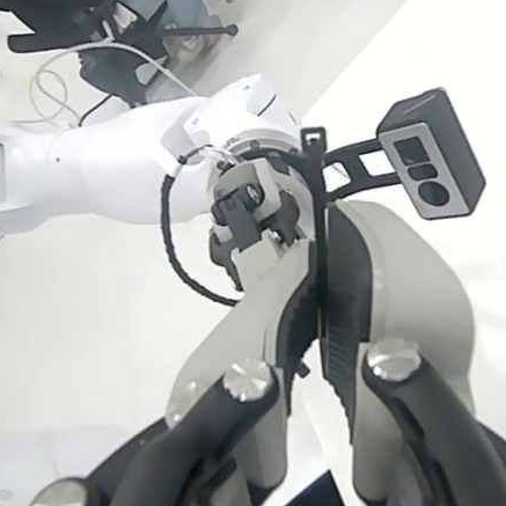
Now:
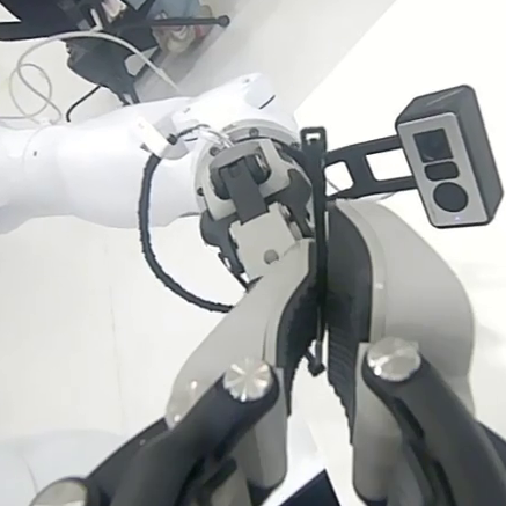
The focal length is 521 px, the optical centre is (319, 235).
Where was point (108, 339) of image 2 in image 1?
[119, 343]
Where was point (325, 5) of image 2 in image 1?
[332, 13]
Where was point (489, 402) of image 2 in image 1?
[482, 398]
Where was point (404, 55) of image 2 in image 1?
[403, 65]
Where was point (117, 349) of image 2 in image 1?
[129, 353]
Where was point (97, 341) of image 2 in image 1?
[109, 345]
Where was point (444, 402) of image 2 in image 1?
on the gripper
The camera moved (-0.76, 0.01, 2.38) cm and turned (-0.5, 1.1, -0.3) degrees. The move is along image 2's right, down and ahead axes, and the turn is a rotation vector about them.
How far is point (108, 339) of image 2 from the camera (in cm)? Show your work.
Match in image 1: (119, 343)
Lens distortion: small
Corrected for the turn = (119, 343) rotated by (0.5, -1.1, 0.3) degrees = (107, 338)
Parallax in x = 107 - 108 = -1 px, too small to triangulate
Depth ≈ 207.0 cm
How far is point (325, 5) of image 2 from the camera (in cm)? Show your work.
Match in image 1: (332, 13)
Lens distortion: small
Corrected for the turn = (332, 13) rotated by (0.5, -1.1, 0.3) degrees = (323, 8)
Parallax in y = 8 - 5 = 3 px, too small to triangulate
Depth ≈ 199.0 cm
